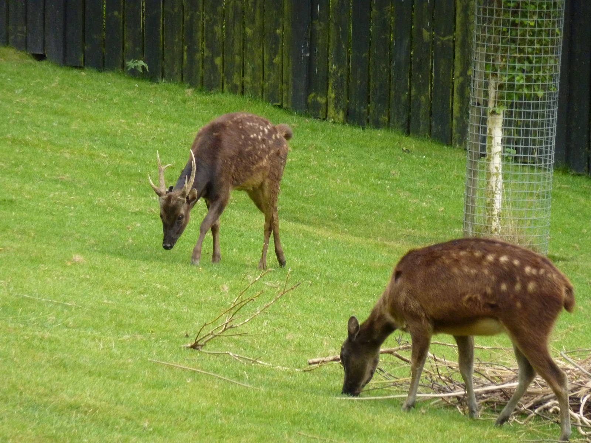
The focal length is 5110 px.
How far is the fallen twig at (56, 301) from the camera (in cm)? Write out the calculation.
Edges: (17, 294), (88, 308)
True size ~ 32.4 cm
Size in pixels = sqrt((88 - 17)**2 + (308 - 294)**2) = 72 px
Distance = focal length * true size / size in pixels = 5110 * 32.4 / 72 = 2299.5 cm
